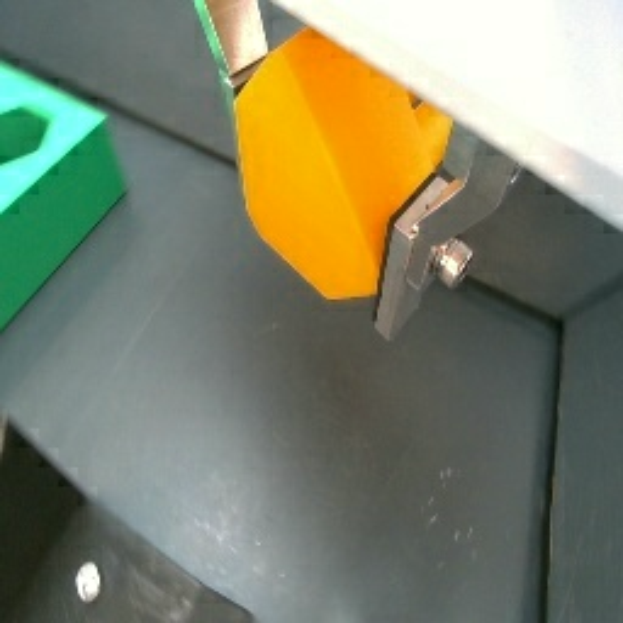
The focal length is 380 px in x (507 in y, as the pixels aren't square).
- Which sits further from the lens, the surface at 290,410 or the surface at 25,100?
= surface at 25,100
- Is the surface at 266,522 less than 0.4 m from the camera?
= yep
- Is the camera closer to the surface at 517,118 than to the surface at 237,40?
= yep
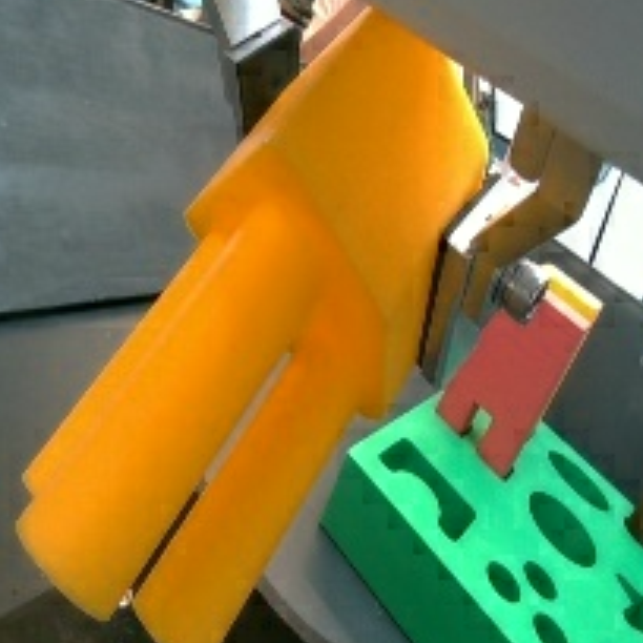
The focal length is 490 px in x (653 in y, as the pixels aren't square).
- Which sits further from the lens, the surface at 282,275 or the surface at 67,628?
= surface at 67,628
- Is the surface at 52,338 less than 0.15 m from the camera?
= nope
- Is the camera closer to the surface at 80,275 than to the surface at 408,294?
= nope
